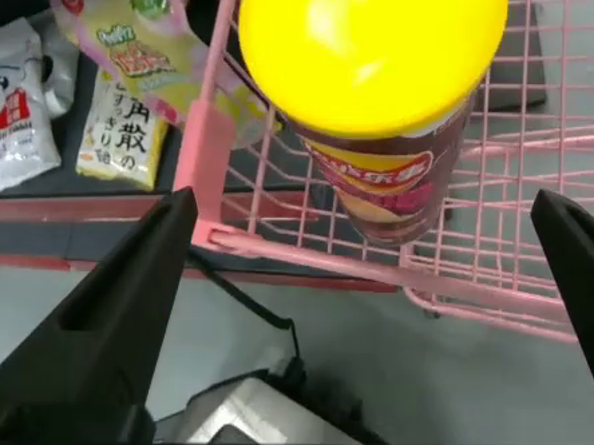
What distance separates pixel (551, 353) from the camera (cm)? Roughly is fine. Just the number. 74
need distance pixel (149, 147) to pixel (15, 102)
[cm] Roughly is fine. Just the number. 23
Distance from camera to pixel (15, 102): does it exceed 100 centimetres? No
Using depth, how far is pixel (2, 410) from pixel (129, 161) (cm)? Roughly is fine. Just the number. 52
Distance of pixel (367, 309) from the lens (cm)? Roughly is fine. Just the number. 90
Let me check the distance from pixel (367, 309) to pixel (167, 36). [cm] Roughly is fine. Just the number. 68
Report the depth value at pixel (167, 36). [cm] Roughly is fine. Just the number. 35
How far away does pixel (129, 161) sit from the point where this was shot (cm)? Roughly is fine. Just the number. 55
